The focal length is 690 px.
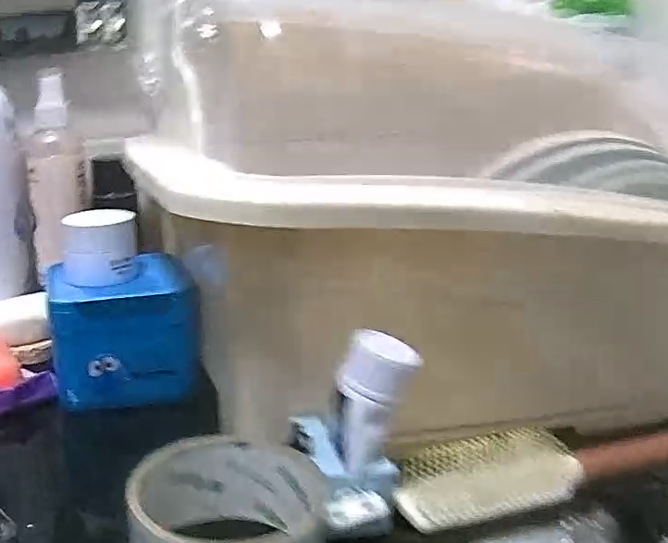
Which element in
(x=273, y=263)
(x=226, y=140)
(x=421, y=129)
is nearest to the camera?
(x=273, y=263)

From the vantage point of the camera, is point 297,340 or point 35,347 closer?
point 297,340

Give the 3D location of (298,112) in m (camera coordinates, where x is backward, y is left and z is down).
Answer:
(-0.401, 0.018, -0.094)

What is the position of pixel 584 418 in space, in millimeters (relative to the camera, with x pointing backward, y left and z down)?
(-432, -169, 88)

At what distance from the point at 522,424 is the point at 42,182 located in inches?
15.14

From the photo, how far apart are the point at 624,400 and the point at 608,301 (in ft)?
0.29

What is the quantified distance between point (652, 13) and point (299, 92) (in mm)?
379

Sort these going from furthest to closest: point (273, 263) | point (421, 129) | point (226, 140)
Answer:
point (421, 129)
point (226, 140)
point (273, 263)

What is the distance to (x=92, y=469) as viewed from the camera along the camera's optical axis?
350 mm

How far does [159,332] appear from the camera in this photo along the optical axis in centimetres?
41.1

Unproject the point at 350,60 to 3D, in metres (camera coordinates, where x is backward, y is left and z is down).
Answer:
(-0.421, -0.014, -0.133)

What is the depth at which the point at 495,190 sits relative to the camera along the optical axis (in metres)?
0.34

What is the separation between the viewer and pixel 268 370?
34.5cm

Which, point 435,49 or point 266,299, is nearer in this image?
point 266,299

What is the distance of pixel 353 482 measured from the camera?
0.31 m

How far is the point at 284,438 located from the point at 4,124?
33.0 centimetres

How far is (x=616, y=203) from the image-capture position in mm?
362

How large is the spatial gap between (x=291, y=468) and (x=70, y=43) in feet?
1.37

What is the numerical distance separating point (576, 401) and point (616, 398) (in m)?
0.04

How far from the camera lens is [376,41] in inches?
16.98

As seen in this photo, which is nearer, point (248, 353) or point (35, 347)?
point (248, 353)

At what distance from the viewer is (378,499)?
30.7 centimetres

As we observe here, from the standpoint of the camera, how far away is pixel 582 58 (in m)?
0.53
